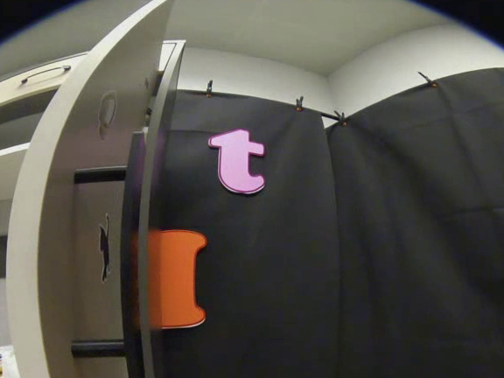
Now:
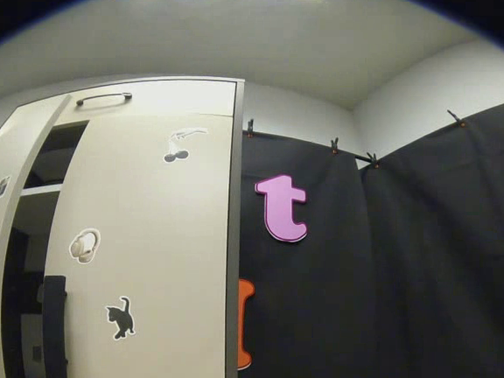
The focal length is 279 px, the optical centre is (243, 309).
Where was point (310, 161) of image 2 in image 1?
[271, 117]
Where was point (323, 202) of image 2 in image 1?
[283, 156]
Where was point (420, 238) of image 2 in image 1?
[389, 191]
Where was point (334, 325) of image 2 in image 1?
[294, 283]
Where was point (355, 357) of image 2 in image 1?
[318, 318]
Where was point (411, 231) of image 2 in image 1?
[379, 184]
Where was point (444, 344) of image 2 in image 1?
[417, 304]
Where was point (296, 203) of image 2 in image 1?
[253, 156]
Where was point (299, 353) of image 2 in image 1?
[254, 312]
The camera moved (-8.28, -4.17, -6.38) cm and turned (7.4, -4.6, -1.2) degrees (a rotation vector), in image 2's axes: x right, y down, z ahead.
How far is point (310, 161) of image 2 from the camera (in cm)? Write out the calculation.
In image 1: (271, 117)
Lens distortion: too large to triangulate
Depth ≈ 97.2 cm
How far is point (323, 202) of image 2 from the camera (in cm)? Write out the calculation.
In image 1: (283, 156)
Lens distortion: too large to triangulate
Depth ≈ 95.2 cm
